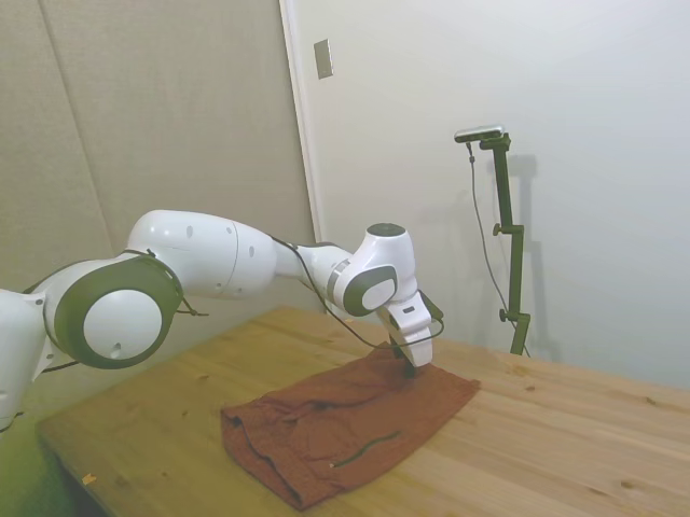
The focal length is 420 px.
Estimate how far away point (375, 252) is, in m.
0.712
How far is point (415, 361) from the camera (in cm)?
77.1
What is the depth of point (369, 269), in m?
0.699
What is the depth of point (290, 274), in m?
0.734
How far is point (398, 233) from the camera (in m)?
0.721
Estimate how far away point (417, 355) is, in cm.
76.7
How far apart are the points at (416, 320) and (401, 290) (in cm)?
6.0
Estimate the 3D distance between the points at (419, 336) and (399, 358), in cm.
18.7
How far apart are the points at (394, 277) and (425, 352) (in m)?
0.163
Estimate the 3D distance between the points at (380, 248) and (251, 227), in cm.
23.7
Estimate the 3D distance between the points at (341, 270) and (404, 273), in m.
0.117
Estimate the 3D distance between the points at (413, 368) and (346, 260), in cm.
30.0
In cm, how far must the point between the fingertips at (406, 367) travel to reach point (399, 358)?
2.6
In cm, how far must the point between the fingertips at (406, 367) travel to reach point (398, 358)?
2.8
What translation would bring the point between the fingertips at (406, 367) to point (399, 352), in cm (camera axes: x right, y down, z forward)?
-1.6, -3.1, 0.5
